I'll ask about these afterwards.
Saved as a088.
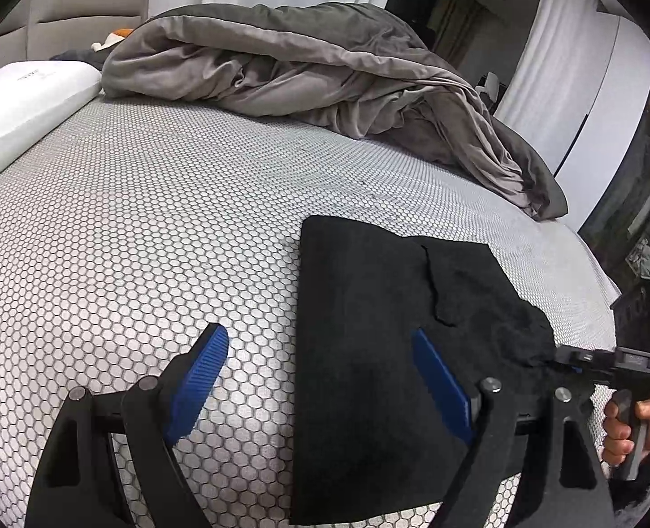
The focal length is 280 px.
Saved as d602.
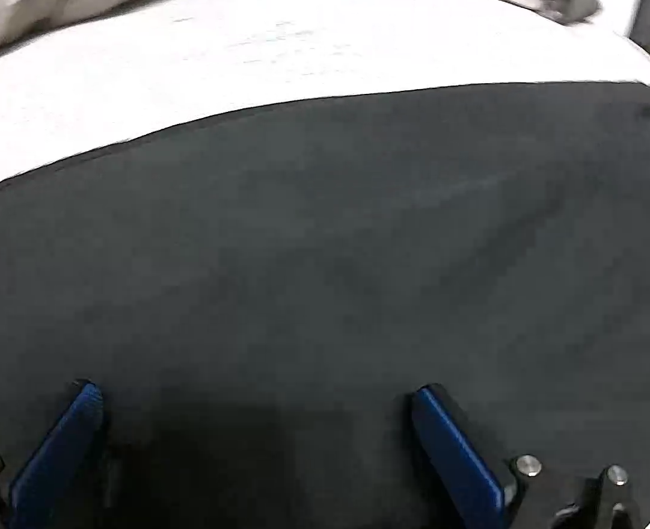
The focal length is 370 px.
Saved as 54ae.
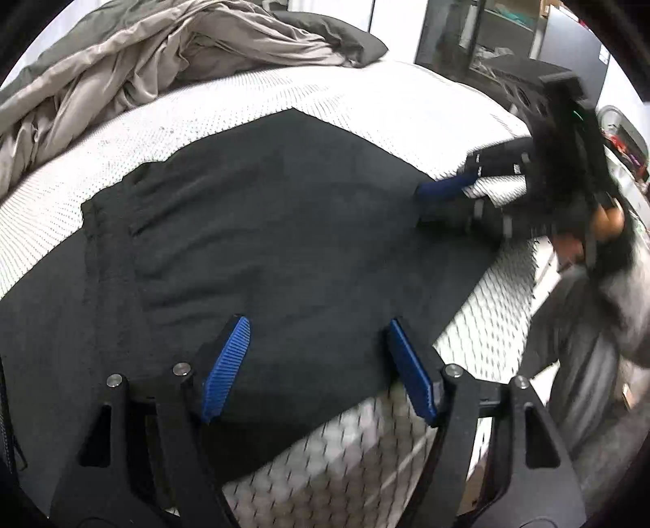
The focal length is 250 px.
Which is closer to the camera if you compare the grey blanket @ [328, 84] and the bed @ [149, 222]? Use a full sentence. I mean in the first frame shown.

Between the grey blanket @ [328, 84] and the bed @ [149, 222], the lens is nearest to the bed.

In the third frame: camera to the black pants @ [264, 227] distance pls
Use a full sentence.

The black pants @ [264, 227] lie at roughly 17.1 centimeters from the camera.

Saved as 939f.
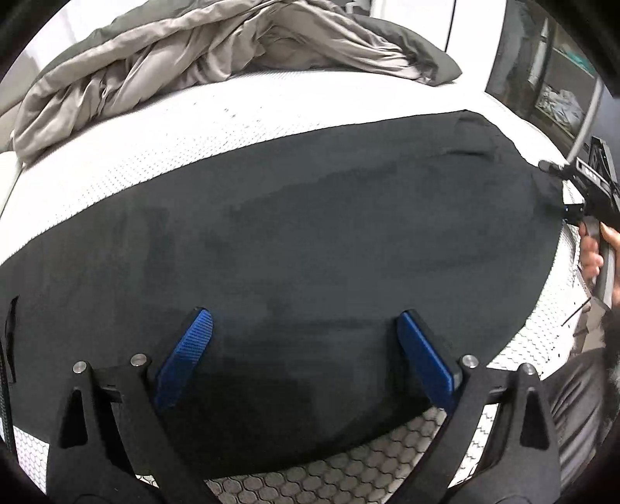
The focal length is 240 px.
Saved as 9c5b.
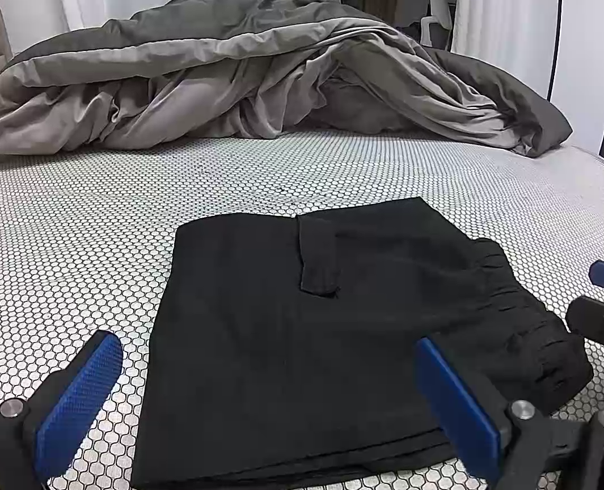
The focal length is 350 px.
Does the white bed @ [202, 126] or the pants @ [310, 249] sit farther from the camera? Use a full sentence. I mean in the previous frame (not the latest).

Looking at the white bed @ [202, 126] and the pants @ [310, 249], the one further back is the white bed.

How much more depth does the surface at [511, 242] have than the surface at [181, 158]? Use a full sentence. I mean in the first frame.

From the viewpoint, the surface at [511, 242] is farther than the surface at [181, 158] by approximately 21.6 centimeters.

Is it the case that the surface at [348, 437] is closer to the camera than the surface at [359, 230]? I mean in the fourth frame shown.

yes

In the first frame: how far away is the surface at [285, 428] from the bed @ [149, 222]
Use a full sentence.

A string stretched from the bed @ [149, 222] to the surface at [285, 428] would measure 23.1 centimeters.

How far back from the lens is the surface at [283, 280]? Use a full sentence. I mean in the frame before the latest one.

The camera sees the surface at [283, 280] at a depth of 15.3 centimeters.

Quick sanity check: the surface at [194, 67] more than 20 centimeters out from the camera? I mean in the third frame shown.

yes

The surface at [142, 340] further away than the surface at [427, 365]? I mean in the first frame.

yes

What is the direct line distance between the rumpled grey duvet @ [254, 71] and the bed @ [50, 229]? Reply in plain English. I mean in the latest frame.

Straight-line distance, the rumpled grey duvet @ [254, 71] to the bed @ [50, 229]: 47.3 centimeters.

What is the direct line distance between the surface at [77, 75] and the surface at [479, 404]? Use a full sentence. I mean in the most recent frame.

Going straight from the surface at [77, 75] to the surface at [479, 404] covers 68.7 centimeters.

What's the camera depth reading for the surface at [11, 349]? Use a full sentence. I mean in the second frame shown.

The distance between the lens and the surface at [11, 349] is 10.5 centimeters.

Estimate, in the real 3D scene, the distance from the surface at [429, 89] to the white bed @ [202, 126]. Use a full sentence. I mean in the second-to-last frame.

A string stretched from the surface at [429, 89] to the white bed @ [202, 126] would measure 81.8 centimeters.

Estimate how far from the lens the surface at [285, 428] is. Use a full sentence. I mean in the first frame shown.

From where the picture was taken, the surface at [285, 428] is about 15.8 centimeters away.

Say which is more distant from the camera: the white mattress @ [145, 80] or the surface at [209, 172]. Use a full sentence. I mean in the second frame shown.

Between the surface at [209, 172] and the white mattress @ [145, 80], the one that lies farther from the camera is the white mattress @ [145, 80].

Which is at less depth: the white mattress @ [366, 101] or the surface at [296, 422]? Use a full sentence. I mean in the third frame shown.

The white mattress @ [366, 101] and the surface at [296, 422] differ in depth, and the closer of them is the surface at [296, 422].

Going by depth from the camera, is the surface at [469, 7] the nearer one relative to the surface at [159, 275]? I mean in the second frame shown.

no

